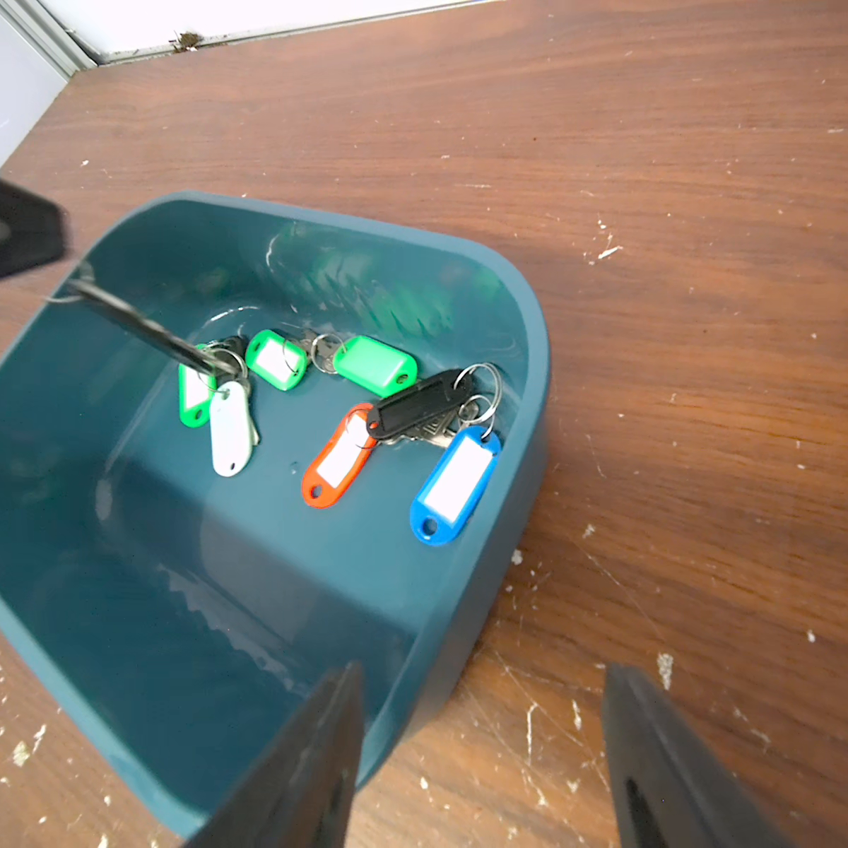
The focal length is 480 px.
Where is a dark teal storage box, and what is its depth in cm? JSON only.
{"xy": [179, 596], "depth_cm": 21.4}
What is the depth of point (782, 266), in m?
0.191
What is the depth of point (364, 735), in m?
0.104
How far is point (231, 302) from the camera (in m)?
0.276
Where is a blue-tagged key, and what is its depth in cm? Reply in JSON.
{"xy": [448, 499], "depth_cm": 18.7}
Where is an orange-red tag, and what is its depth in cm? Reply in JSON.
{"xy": [335, 469], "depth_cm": 21.3}
